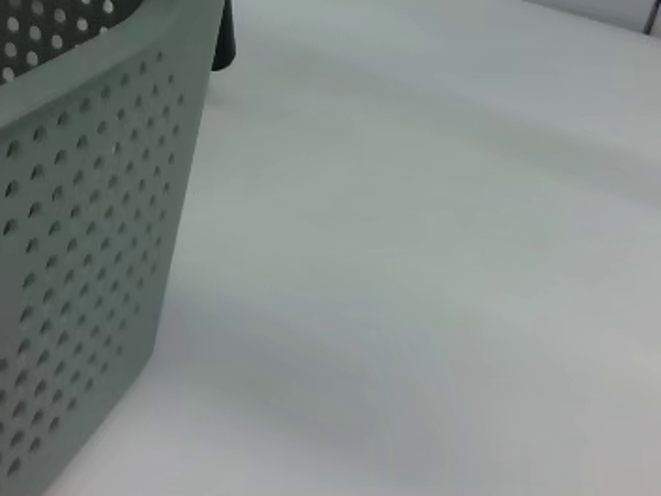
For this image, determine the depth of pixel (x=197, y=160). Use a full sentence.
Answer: Along the camera's viewing axis, pixel (x=197, y=160) is 55.4 centimetres out.
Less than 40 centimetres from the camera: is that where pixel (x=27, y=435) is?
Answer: Yes.
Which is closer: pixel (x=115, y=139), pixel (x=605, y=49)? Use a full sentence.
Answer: Between pixel (x=605, y=49) and pixel (x=115, y=139), the nearer to the camera turns out to be pixel (x=115, y=139).
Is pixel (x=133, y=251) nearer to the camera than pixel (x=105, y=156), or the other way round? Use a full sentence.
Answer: Looking at pixel (x=105, y=156) and pixel (x=133, y=251), what sits nearer the lens is pixel (x=105, y=156).
